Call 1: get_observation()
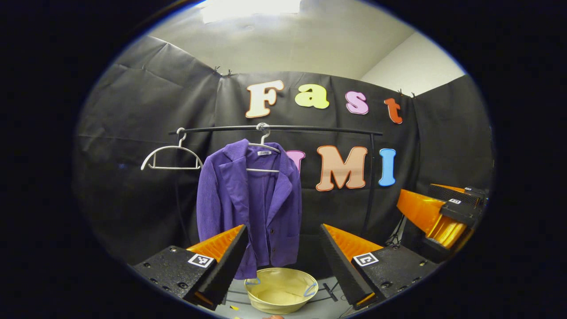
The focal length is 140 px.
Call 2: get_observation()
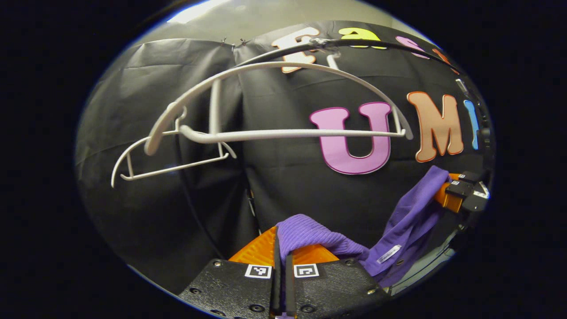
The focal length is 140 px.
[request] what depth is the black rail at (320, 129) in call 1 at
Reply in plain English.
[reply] From the look of it, the black rail at (320, 129) in call 1 is 48.3 cm from the camera.
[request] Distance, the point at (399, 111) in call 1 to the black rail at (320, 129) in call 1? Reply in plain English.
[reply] The distance from the point at (399, 111) in call 1 to the black rail at (320, 129) in call 1 is 85.4 cm.
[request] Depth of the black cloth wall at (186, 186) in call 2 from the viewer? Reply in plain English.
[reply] The depth of the black cloth wall at (186, 186) in call 2 is 27.5 cm.
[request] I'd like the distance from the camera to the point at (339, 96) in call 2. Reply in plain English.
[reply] Measured from the camera, the point at (339, 96) in call 2 is 43.2 cm away.
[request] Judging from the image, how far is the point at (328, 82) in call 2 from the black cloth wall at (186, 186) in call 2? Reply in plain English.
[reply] distance from the point at (328, 82) in call 2 to the black cloth wall at (186, 186) in call 2 is roughly 59.4 cm
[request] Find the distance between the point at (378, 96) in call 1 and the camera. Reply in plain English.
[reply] In camera coordinates, the point at (378, 96) in call 1 has a depth of 79.5 cm.
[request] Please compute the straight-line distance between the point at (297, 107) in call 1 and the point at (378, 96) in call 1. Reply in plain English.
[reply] A string stretched from the point at (297, 107) in call 1 to the point at (378, 96) in call 1 would measure 67.1 cm.
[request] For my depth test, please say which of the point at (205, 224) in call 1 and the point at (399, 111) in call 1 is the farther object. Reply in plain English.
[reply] Between the point at (205, 224) in call 1 and the point at (399, 111) in call 1, the one lying at greater depth is the point at (399, 111) in call 1.
